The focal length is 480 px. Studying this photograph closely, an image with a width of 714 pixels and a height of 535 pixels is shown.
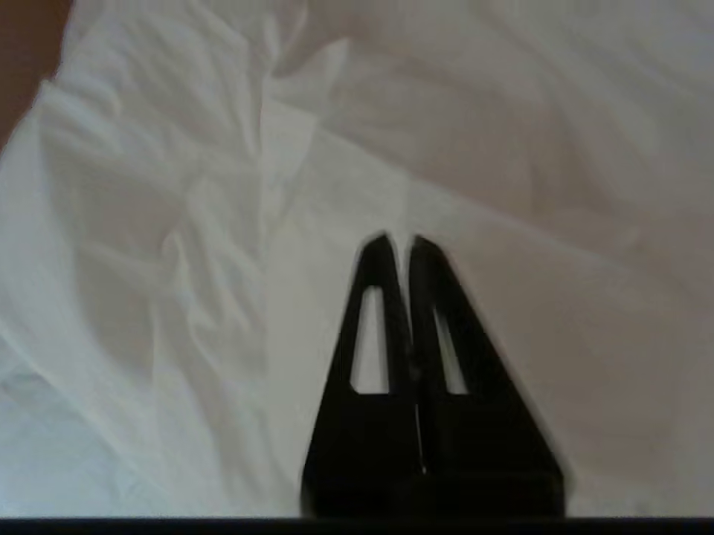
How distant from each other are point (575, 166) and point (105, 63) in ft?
1.144

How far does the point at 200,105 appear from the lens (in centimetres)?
37.9

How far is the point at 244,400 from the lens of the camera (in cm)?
28.4

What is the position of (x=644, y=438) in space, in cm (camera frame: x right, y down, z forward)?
(14.6, 8.7, 24.1)

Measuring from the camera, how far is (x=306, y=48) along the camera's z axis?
0.365m

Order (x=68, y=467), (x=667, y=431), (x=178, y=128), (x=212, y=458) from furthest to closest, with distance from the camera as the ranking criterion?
(x=68, y=467), (x=178, y=128), (x=212, y=458), (x=667, y=431)

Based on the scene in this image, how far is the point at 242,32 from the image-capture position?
14.94 inches

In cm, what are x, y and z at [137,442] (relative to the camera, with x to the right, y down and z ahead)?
(-16.4, 13.1, 36.2)

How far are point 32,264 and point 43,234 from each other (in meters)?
0.026

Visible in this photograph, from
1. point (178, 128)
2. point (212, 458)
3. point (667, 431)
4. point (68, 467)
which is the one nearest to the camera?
point (667, 431)

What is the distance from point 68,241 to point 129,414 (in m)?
0.133

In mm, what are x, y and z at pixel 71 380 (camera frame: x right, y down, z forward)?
(-219, 87, 371)

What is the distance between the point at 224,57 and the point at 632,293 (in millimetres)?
332

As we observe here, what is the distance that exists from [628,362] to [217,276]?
0.835 ft

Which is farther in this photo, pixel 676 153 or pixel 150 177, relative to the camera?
pixel 150 177

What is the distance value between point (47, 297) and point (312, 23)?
289 millimetres

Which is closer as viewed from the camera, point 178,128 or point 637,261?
point 637,261

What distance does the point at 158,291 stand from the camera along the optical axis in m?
0.346

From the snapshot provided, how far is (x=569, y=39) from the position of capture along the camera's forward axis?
29.2cm

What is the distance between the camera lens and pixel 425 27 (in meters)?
0.353

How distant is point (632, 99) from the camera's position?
0.271 m

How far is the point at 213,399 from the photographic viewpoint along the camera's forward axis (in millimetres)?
291
